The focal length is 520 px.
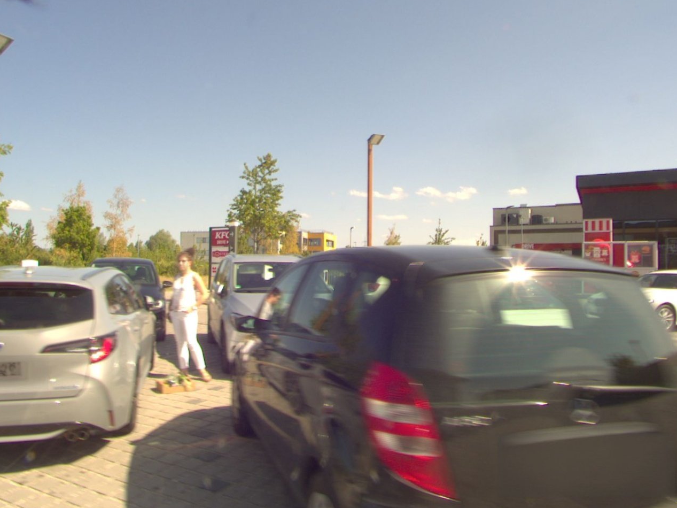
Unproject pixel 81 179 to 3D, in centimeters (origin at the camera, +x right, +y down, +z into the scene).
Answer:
(-2466, -682, 4852)

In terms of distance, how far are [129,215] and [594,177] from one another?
134 ft

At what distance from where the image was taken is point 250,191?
21.9 meters

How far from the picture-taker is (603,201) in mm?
32466

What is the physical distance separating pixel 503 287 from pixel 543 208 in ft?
236

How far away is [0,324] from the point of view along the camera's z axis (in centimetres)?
356

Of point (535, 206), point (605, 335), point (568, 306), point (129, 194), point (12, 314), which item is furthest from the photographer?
point (535, 206)

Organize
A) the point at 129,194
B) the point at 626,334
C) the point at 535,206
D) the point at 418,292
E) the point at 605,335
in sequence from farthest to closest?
the point at 535,206 → the point at 129,194 → the point at 605,335 → the point at 626,334 → the point at 418,292

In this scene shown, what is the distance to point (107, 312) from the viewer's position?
13.7ft

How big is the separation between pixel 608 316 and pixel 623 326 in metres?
0.16

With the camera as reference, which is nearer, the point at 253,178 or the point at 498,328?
the point at 498,328

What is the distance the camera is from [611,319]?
2.57m

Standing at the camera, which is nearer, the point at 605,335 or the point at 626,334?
the point at 626,334

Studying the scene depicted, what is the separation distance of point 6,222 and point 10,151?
1.66 metres

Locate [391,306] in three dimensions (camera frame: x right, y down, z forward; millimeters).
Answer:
(209, 205, 2149)

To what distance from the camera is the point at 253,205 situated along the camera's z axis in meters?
22.2

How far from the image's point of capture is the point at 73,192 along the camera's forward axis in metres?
47.6

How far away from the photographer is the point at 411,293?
2143 mm

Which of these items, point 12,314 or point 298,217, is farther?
point 298,217

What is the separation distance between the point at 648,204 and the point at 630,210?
958 mm

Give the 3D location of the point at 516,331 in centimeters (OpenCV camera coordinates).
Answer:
(116, 49, 353)

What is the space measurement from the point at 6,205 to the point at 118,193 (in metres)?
41.1

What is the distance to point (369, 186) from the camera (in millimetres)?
19146
